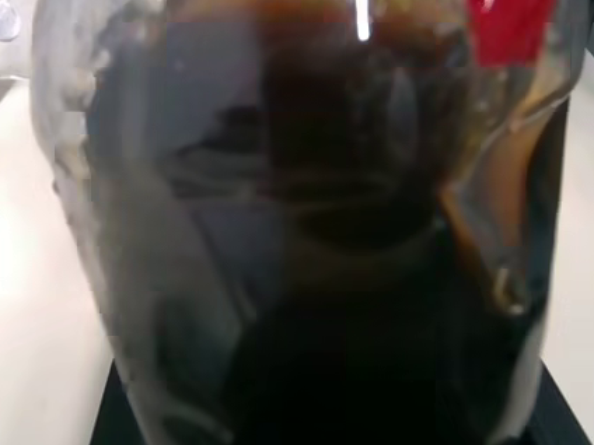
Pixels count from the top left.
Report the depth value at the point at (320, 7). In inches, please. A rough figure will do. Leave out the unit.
4
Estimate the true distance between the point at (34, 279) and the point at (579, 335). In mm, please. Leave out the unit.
159
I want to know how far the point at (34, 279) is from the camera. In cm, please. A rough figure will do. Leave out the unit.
16
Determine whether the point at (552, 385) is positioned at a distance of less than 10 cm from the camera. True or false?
True.
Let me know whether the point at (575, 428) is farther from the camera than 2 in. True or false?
True.
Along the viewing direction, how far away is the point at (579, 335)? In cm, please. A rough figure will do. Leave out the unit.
16
